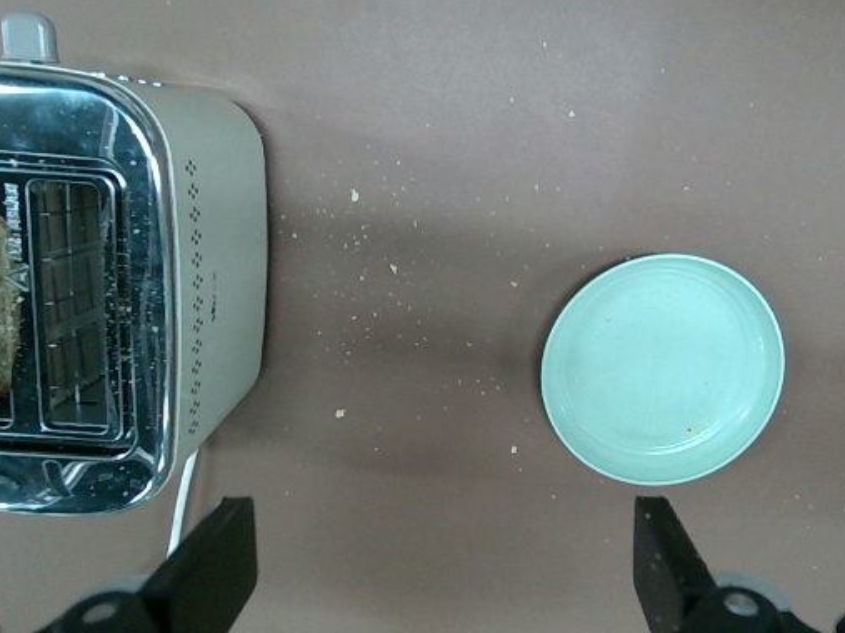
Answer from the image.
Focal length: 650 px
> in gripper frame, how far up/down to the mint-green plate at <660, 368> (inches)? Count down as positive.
2.2
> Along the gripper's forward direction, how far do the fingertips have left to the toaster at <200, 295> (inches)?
8.5
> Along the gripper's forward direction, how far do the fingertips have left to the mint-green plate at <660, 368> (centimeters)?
37.2
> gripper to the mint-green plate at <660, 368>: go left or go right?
right
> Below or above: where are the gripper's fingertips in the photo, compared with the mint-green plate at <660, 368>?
below
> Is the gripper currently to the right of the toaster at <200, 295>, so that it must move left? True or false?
true
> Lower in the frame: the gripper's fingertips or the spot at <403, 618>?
the spot at <403, 618>
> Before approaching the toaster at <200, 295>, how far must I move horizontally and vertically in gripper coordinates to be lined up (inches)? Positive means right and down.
-6.2, -1.0
